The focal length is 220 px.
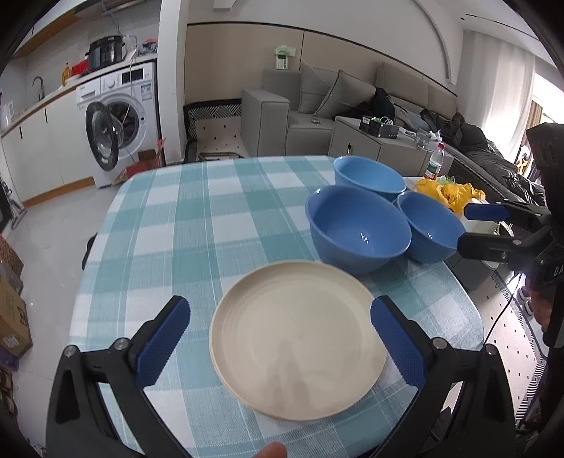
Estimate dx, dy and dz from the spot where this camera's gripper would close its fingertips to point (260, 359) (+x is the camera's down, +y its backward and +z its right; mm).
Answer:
(105, -82, -22)

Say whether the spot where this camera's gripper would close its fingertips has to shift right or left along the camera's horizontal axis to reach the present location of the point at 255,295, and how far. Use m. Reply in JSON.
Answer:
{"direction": "left", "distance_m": 0.032}

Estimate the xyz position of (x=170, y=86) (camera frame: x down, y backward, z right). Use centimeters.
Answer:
(-94.0, -99.8, -69.9)

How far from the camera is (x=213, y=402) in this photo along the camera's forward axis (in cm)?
17.3

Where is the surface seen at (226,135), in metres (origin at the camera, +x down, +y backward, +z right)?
(-0.936, -1.840, -0.507)

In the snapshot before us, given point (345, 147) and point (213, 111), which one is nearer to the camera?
point (345, 147)

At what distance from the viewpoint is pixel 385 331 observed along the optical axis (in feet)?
0.290

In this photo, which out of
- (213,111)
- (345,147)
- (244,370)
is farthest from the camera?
(213,111)

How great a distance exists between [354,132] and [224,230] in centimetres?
90.8

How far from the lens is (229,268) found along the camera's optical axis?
313mm

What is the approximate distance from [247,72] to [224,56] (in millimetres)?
261

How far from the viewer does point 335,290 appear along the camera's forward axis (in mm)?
279

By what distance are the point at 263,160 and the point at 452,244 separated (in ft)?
1.729

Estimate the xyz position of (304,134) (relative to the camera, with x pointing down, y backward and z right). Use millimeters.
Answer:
(-646, -1291, 155)

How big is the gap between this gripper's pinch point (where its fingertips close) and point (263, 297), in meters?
0.149

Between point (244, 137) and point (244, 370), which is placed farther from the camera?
point (244, 137)

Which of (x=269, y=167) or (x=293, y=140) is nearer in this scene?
(x=269, y=167)

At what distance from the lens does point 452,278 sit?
32.8 cm

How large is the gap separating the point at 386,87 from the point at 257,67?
1.343 meters

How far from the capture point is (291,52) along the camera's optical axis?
1.409 m

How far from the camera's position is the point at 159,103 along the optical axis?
1.049m

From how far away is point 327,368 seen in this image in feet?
0.700

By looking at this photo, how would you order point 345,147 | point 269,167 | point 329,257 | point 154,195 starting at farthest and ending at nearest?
1. point 345,147
2. point 269,167
3. point 154,195
4. point 329,257

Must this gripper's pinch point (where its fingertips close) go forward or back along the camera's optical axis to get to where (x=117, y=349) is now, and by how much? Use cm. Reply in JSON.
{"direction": "back", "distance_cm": 7.4}

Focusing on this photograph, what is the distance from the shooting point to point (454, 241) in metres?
0.325

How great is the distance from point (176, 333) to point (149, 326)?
0.017 m

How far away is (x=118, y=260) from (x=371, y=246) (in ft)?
1.434
